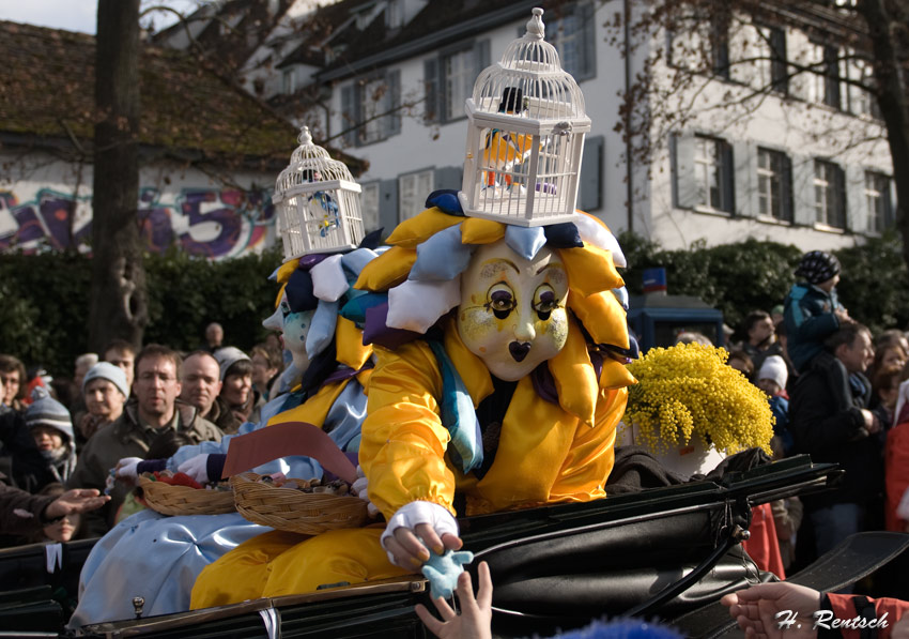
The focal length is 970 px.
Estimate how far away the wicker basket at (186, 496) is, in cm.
353.1
